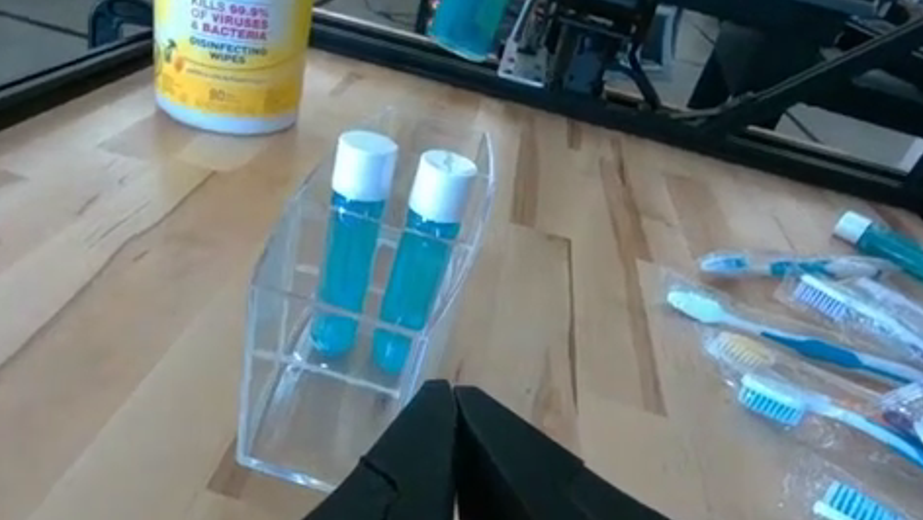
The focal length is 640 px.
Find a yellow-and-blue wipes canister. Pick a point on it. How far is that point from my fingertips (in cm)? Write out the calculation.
Where the fingertips would meet: pixel (453, 410), depth: about 11.0 cm
Yellow-and-blue wipes canister: pixel (229, 30), depth: about 40.3 cm
Ahead = object depth - fingertip depth = 40.3 - 11.0 = 29.3 cm
Right of the fingertips: about -11.5 cm
Down from the fingertips: about -19.1 cm
Total distance = sqrt(ahead^2 + right^2 + down^2) = sqrt(29.3^2 + (-11.5)^2 + (-19.1)^2) = 36.8 cm
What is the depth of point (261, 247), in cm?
34.0
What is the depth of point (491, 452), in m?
0.08
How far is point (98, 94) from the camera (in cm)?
45.7
